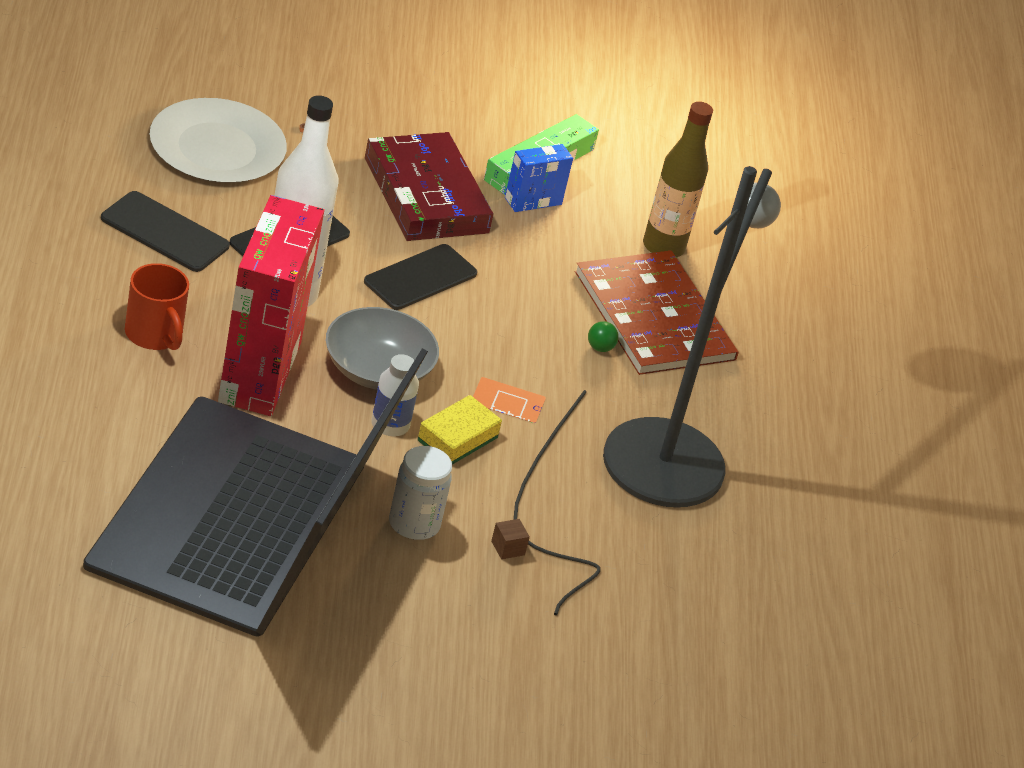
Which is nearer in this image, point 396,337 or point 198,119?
point 396,337

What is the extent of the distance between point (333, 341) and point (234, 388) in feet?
0.546

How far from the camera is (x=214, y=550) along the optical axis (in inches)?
131.25

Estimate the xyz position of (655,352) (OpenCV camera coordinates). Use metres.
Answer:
(0.186, -0.041, 3.739)

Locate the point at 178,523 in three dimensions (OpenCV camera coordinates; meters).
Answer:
(-0.387, 0.162, 3.357)

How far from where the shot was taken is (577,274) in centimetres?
385.4

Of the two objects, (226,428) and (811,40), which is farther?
(811,40)

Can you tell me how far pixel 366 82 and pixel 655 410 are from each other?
0.732m

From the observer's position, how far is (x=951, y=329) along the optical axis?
391.3cm

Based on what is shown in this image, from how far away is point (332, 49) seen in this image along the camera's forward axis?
4.139 meters

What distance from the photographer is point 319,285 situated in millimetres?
3706

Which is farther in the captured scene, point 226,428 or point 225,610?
point 226,428

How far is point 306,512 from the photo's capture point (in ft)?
11.184

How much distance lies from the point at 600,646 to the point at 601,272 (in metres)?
0.670

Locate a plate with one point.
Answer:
(218, 139)

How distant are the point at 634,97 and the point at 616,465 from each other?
807 millimetres

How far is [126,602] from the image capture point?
3.266 metres

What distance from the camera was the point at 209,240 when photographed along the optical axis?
12.325 feet
